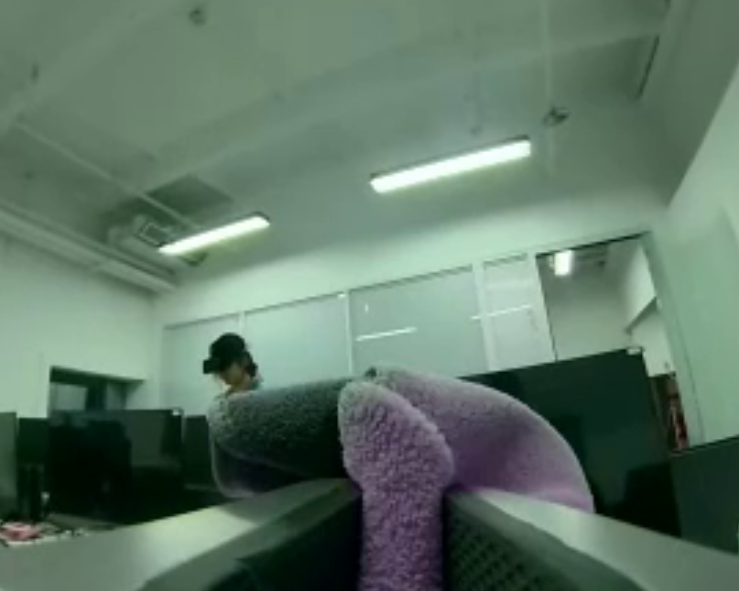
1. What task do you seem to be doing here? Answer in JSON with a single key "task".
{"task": "gripping and handling a soft, fuzzy cloth"}
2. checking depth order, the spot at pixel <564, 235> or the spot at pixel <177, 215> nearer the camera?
spot at pixel <564, 235>
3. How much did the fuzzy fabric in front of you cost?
Can't tell from the photo.
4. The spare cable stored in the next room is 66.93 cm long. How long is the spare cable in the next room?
66.93 cm
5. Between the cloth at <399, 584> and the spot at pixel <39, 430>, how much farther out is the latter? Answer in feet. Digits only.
4.4
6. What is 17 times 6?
102
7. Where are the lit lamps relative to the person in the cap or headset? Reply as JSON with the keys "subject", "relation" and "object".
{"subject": "lit lamps", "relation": "above", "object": "person"}
